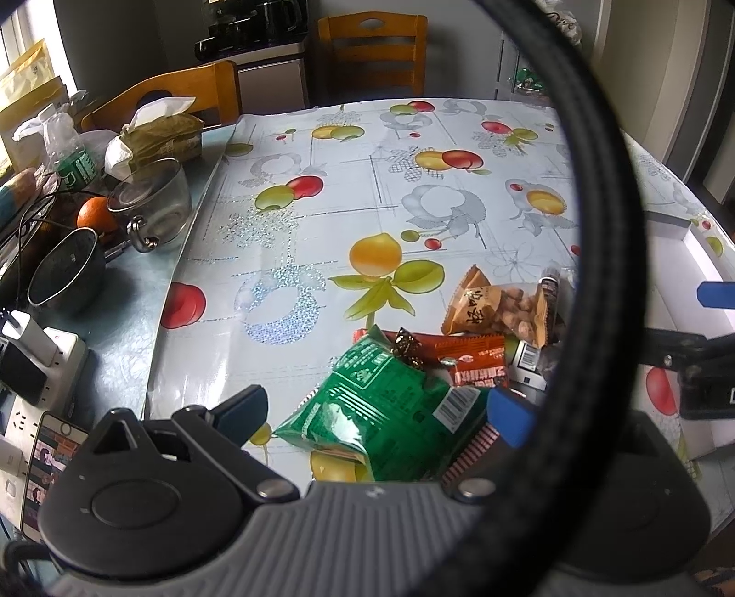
quick check: the spot at (x=456, y=306) or the green bag at (x=381, y=409) closer to cam? Reply in plain English.
Depth-wise, of the spot at (x=456, y=306) and the green bag at (x=381, y=409), the nearer is the green bag at (x=381, y=409).

Camera-to-spot at (x=144, y=398) range? I need it in cm. Reply in plain English.
The distance from the camera to the spot at (x=144, y=398) is 24.6 cm.

Depth reading at the spot at (x=413, y=539)? I need it in cm. Reply in plain English.
Looking through the camera, the spot at (x=413, y=539) is about 4.5 cm away.

Quick one: depth of the spot at (x=497, y=30)? I need it in cm. Reply in plain English.
From the lens, the spot at (x=497, y=30) is about 106.5 cm away.

Which of the spot at (x=294, y=165) or the spot at (x=539, y=233) is the shorter distance from the camera? Reply in plain English.
When the spot at (x=294, y=165) and the spot at (x=539, y=233) are compared by distance to the camera, the closer is the spot at (x=539, y=233).

From the camera, how far is the spot at (x=647, y=205)? I need it in cm. Reply in plain English.
The spot at (x=647, y=205) has a depth from the camera of 40.9 cm.

